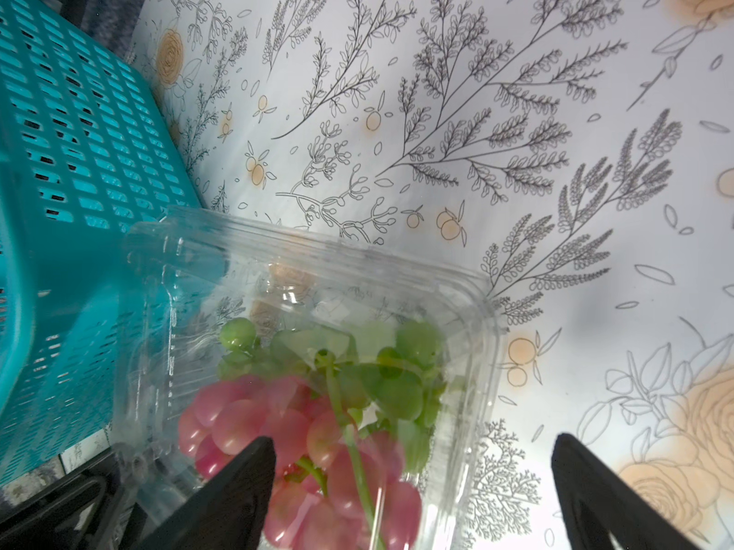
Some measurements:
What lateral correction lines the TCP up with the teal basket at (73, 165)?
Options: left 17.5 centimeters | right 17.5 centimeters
left 17.5 centimeters
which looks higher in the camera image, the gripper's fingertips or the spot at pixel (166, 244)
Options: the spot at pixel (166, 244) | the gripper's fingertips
the spot at pixel (166, 244)
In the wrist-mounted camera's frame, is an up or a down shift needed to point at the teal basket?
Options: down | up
up
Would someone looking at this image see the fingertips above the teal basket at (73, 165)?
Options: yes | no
no
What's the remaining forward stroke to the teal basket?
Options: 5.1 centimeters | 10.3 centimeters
10.3 centimeters
